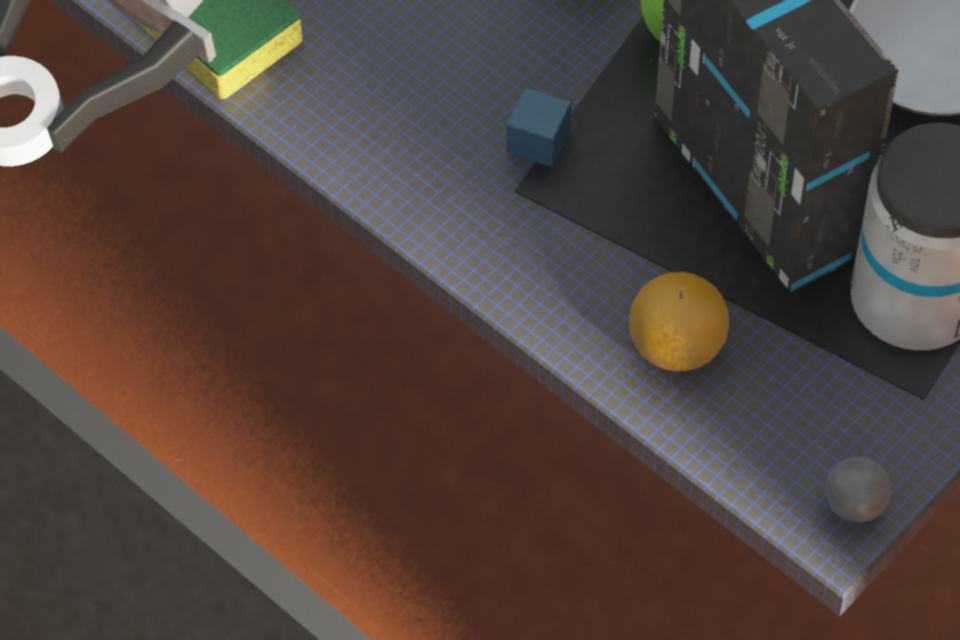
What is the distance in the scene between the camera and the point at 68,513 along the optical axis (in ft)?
6.247

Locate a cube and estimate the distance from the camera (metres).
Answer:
[538, 127], 2.011 metres

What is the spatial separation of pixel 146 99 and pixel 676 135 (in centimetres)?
106.0

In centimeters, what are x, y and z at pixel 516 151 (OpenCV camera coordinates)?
(2.5, -11.3, 203.5)

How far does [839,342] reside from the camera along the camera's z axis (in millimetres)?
1962

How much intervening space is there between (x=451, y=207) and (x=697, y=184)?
16.5cm

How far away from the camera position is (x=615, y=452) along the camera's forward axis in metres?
2.774

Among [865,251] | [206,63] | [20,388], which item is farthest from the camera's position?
[206,63]

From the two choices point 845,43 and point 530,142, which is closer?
point 845,43

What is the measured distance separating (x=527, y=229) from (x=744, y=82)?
20.2 centimetres

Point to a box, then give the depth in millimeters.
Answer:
(779, 120), 1866 millimeters

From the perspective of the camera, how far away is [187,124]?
2968 millimetres

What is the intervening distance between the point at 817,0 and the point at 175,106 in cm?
123.9

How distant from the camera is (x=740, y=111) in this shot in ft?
6.283

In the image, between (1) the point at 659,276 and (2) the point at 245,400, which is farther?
(2) the point at 245,400

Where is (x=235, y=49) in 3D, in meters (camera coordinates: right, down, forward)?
(-0.165, -0.183, 2.049)

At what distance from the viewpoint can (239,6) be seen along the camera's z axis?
6.786 ft

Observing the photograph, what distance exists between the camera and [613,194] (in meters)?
2.023

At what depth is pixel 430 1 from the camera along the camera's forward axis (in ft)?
6.924
